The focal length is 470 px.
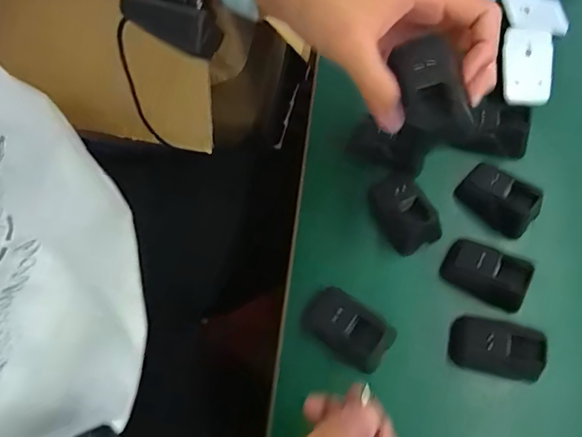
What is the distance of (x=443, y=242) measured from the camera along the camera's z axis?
40.4cm

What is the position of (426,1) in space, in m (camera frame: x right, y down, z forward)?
(0.081, -0.128, 0.265)

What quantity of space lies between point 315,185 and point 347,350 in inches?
6.32

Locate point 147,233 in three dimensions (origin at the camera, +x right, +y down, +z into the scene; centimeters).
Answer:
(-16.0, 1.6, 55.2)

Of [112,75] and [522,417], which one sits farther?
[112,75]

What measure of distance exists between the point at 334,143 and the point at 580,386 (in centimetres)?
30.3

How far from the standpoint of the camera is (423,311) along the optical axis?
38.8 cm

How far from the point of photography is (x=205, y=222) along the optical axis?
0.57m

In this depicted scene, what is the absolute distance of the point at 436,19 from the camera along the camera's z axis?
27.4cm

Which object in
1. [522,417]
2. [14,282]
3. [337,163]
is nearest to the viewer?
[14,282]

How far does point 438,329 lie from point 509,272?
75 mm

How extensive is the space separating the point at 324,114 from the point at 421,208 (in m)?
0.14

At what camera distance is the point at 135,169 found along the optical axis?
56.0 centimetres

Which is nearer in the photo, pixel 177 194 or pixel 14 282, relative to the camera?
pixel 14 282

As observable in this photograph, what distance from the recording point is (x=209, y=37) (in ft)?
1.09

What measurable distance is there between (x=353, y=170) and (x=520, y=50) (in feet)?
0.62

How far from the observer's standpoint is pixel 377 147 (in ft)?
1.39

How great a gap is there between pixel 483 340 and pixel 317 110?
25.0cm

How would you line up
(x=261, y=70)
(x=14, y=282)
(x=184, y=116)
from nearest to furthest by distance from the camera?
1. (x=14, y=282)
2. (x=184, y=116)
3. (x=261, y=70)

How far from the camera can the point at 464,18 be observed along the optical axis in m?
0.27

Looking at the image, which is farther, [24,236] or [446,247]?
[446,247]

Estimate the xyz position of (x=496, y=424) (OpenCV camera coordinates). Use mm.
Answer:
(160, 160, 354)

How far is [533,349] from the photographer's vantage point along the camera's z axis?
1.088 ft
